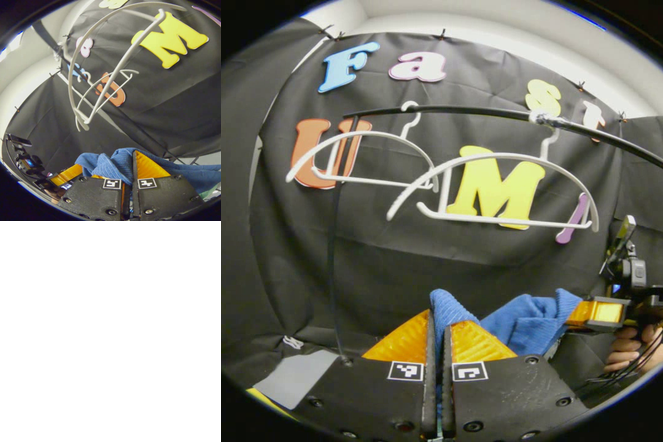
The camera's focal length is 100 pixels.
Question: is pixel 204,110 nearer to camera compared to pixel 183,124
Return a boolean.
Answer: True

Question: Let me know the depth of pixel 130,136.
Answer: 108.8 centimeters.

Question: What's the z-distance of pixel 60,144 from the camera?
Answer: 96.1 centimeters.

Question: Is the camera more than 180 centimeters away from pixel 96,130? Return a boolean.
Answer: False

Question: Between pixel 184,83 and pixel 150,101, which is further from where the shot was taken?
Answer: Pixel 150,101.

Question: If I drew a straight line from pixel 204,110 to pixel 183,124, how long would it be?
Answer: 23.5 centimeters.

